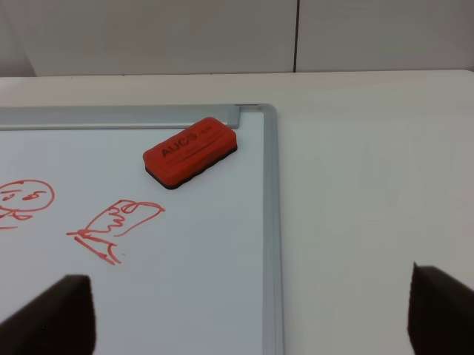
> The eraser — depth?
52.2 centimetres
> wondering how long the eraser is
11.3 centimetres
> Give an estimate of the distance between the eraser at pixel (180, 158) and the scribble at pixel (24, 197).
18.6 centimetres
